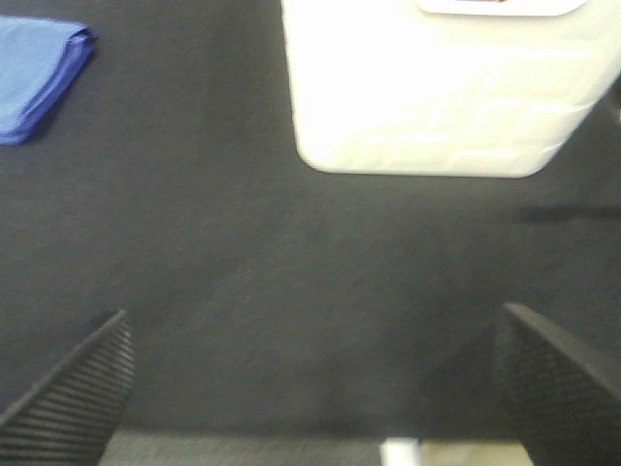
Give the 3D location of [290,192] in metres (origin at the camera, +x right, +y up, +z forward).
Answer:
(-0.017, 0.020, 0.411)

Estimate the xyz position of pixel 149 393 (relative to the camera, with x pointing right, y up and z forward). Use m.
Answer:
(-0.104, -0.115, 0.317)

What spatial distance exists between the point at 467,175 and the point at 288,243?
0.163 meters

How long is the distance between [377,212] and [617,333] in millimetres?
190

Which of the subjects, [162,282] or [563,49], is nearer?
[563,49]

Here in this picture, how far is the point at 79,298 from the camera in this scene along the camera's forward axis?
35.4 cm

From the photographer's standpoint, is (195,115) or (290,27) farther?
(195,115)

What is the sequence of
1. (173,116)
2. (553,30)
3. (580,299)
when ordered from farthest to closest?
1. (173,116)
2. (580,299)
3. (553,30)

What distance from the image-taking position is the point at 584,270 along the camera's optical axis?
1.225 ft

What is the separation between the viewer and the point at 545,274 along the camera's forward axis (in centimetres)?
37.1

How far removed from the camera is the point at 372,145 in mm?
375

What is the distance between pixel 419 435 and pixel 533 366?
0.231m

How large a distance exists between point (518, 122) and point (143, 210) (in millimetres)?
295

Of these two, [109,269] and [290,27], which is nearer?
[290,27]

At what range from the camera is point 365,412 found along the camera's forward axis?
31.3cm

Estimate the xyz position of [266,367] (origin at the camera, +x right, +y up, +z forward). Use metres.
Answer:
(-0.030, -0.102, 0.328)

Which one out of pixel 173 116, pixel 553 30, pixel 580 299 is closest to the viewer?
pixel 553 30

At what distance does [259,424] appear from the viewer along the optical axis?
30.8cm

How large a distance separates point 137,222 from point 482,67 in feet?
0.914

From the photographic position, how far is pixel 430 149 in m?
0.379

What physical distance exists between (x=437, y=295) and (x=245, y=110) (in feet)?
0.812

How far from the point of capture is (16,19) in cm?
47.6

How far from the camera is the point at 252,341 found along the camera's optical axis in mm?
338
